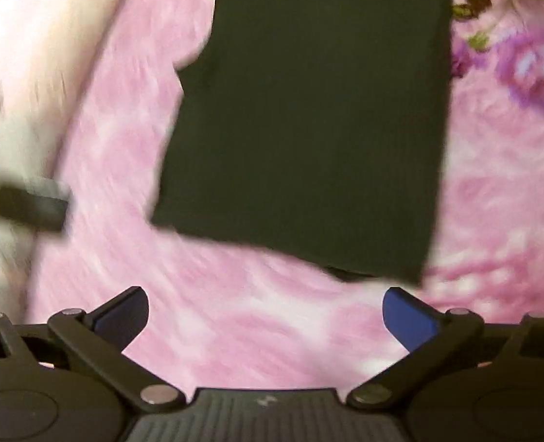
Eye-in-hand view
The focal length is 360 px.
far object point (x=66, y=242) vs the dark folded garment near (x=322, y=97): Point (x=66, y=242).
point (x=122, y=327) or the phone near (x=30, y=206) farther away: The phone near (x=30, y=206).
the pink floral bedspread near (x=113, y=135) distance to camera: 0.443 m.
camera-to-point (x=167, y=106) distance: 0.407 m.
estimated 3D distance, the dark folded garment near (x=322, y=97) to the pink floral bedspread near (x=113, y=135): 0.290 m.
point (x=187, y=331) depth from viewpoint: 0.329 m.
